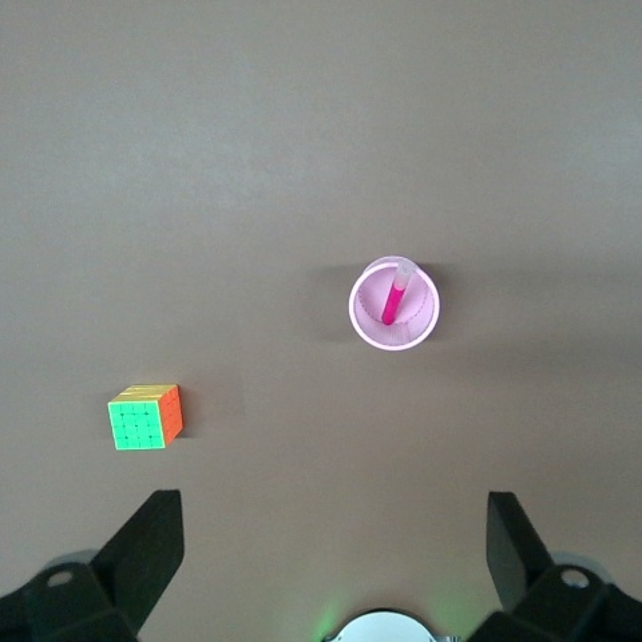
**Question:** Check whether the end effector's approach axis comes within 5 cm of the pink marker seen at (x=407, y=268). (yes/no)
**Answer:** no

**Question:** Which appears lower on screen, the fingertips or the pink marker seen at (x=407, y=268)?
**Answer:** the fingertips

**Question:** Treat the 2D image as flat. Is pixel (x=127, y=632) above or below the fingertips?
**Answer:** below

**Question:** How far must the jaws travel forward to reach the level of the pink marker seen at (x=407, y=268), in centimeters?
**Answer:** 34.4

